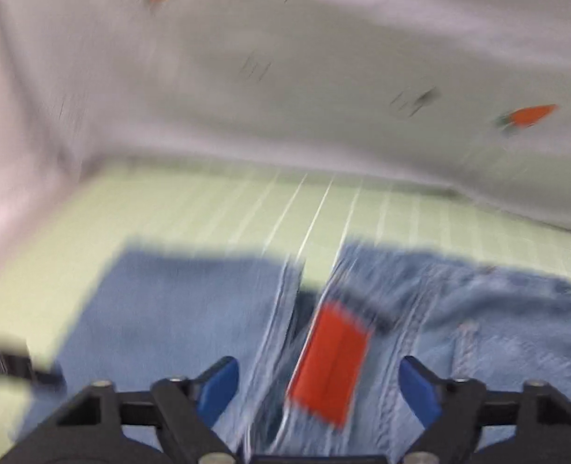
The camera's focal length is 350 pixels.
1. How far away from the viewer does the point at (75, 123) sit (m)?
About 0.576 meters
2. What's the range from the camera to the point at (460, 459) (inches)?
About 1.9 inches
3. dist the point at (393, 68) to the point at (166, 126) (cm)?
About 36.4 centimeters
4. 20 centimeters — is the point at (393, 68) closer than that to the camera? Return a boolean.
False
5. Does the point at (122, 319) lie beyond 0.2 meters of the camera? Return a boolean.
True
